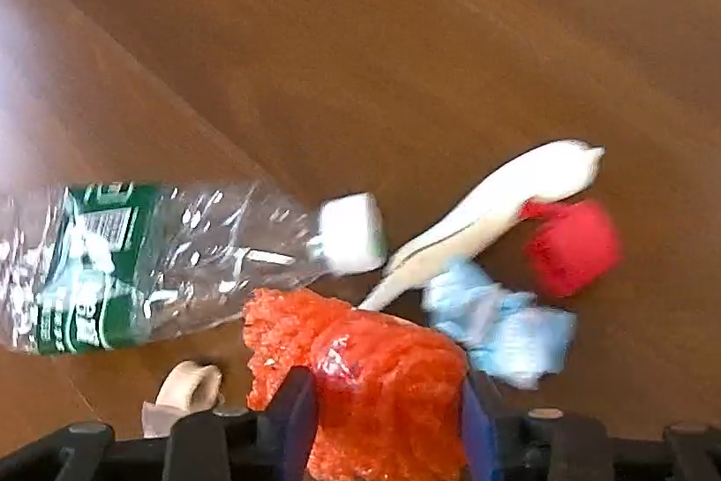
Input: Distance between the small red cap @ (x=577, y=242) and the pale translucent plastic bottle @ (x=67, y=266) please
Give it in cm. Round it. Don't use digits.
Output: Twenty-three centimetres
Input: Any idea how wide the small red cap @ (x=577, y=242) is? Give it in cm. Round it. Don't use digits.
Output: Four centimetres
